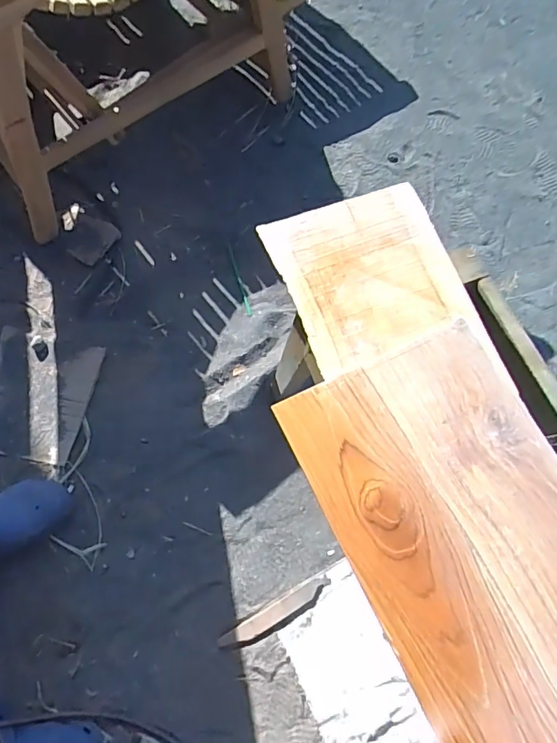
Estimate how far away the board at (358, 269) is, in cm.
61.0
